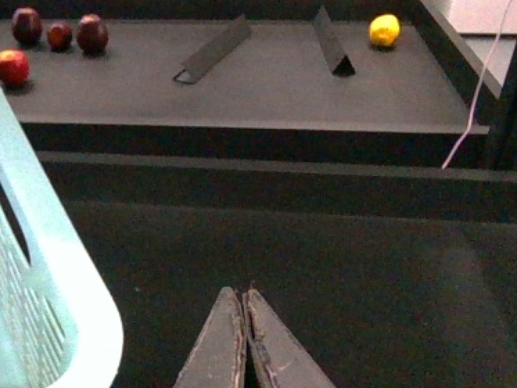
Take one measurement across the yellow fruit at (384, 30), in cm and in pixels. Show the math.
Physical span: about 8.1 cm
Edge pixels: (384, 14), (384, 50)
Span in the image = 50 - 14 = 36 px
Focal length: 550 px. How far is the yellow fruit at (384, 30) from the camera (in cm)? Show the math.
Distance from the camera = focal length * physical span / span in the image = 550 * 8.1 / 36 = 123.8 cm
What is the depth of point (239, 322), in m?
0.087
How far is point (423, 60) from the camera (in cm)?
121.1
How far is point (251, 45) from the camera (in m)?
1.320
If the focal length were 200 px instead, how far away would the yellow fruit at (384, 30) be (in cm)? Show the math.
Distance from the camera = focal length * physical span / span in the image = 200 * 8.1 / 36 = 45.0 cm
